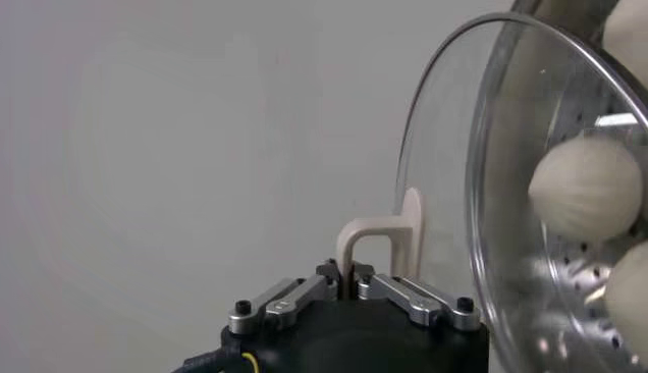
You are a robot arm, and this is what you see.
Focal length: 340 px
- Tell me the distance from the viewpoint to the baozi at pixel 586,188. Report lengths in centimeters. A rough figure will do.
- About 23 cm.
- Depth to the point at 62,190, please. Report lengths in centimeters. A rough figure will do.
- Its depth is about 57 cm.
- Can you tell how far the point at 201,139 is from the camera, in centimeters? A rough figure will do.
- The camera is 56 cm from the point at 201,139.
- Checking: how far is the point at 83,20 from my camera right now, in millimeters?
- 537 mm from the camera.
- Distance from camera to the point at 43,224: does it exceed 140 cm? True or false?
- False
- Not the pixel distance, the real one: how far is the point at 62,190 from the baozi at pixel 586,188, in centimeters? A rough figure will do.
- It comes to 71 cm.
